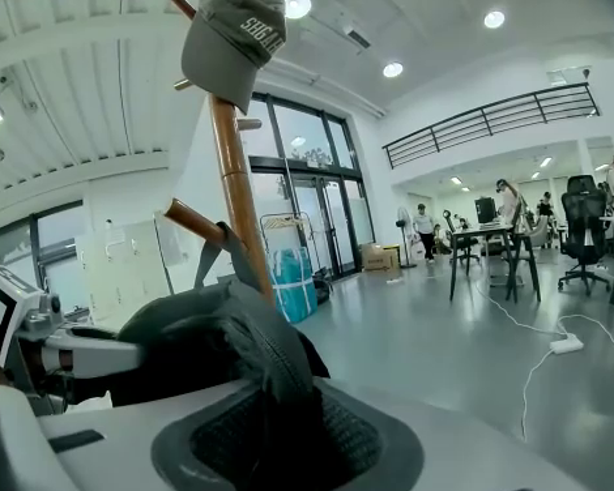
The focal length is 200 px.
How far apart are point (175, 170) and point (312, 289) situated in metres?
2.538

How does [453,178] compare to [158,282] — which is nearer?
[158,282]

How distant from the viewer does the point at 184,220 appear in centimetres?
14.1

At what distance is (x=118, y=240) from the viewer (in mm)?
1594

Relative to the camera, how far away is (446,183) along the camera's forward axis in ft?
17.611

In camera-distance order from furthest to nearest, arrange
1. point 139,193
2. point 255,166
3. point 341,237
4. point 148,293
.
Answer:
1. point 341,237
2. point 255,166
3. point 139,193
4. point 148,293

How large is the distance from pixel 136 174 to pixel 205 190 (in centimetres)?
97.9

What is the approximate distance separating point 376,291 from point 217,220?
262.2 cm

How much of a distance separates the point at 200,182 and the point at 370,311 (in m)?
2.882

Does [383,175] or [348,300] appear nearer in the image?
[348,300]

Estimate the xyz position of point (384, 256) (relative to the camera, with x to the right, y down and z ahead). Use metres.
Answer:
(1.798, 0.224, 4.472)

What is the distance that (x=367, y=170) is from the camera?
17.350 feet

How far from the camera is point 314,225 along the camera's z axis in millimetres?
4191

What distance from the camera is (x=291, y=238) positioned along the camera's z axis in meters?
3.666

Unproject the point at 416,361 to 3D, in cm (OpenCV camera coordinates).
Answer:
(77.4, 76.3, 113.5)

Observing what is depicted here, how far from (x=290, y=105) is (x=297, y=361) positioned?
18.161 feet

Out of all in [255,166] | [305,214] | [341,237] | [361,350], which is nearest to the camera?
[361,350]

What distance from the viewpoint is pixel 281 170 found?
3835mm

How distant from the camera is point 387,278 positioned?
3.617 metres

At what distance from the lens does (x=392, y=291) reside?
2807 mm

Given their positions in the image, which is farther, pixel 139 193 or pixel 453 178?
pixel 453 178

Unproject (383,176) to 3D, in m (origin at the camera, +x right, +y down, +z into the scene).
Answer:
(2.188, -2.002, 5.566)

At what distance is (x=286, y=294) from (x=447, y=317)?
68.43 inches
